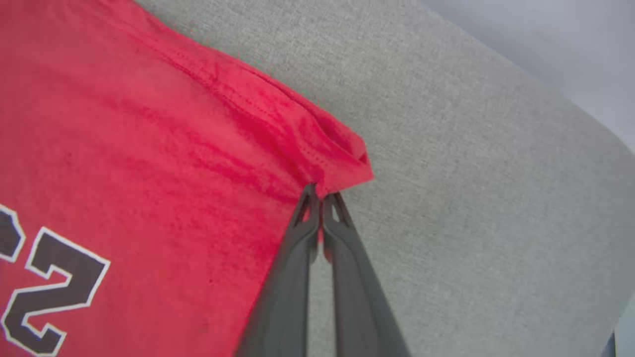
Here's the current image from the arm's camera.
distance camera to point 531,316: 18 cm
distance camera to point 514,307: 18 cm
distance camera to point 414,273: 17 cm
